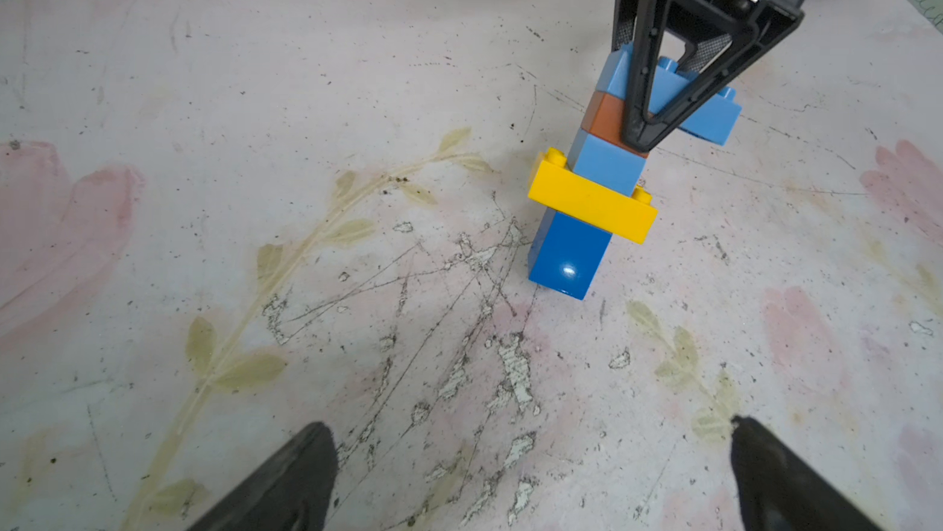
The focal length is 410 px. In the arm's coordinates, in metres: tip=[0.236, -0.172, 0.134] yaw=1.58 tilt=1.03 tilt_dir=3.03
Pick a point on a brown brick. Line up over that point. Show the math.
Brown brick: at (606, 107)
Spot straight below the gripper: (483, 462)
Offset right in the picture ≈ 0.041 m
Offset up in the picture ≈ 0.137 m
Picture right, in the arm's axes = (cos(yaw), sin(yaw)) = (cos(1.58), sin(1.58)) = (-0.009, 1.000)
Picture up, in the arm's axes = (-sin(yaw), cos(yaw)) = (-1.000, -0.009)
Move = offset right × picture right + offset up × picture up = 0.041 × (-0.009, 1.000) + 0.137 × (-1.000, -0.009) = (-0.137, 0.040) m
New position = tip + move = (0.236, -0.172) + (-0.137, 0.040) = (0.099, -0.132) m
Length of the move = √((-0.137)² + 0.040²) = 0.143 m
Already lined up (within 0.02 m)? 0.143 ≥ 0.02, so no
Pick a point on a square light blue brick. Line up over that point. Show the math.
Square light blue brick: at (602, 162)
Spot straight below the gripper: (483, 462)
Offset right in the picture ≈ 0.043 m
Offset up in the picture ≈ 0.118 m
Picture right, in the arm's axes = (cos(yaw), sin(yaw)) = (cos(1.58), sin(1.58)) = (-0.009, 1.000)
Picture up, in the arm's axes = (-sin(yaw), cos(yaw)) = (-1.000, -0.009)
Move = offset right × picture right + offset up × picture up = 0.043 × (-0.009, 1.000) + 0.118 × (-1.000, -0.009) = (-0.118, 0.042) m
New position = tip + move = (0.236, -0.172) + (-0.118, 0.042) = (0.118, -0.130) m
Length of the move = √((-0.118)² + 0.042²) = 0.125 m
Already lined up (within 0.02 m)? 0.125 ≥ 0.02, so no
